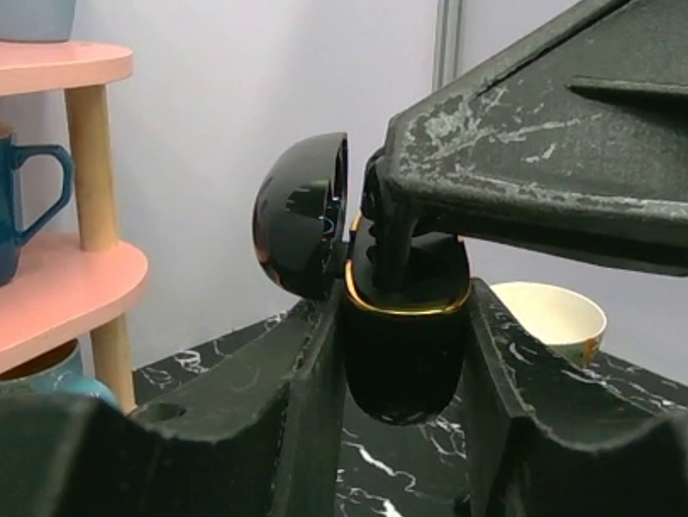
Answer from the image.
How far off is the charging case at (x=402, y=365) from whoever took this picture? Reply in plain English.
119 millimetres from the camera.

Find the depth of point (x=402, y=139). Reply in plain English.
Maybe 103 millimetres.

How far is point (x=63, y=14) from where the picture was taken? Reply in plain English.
521 millimetres from the camera.

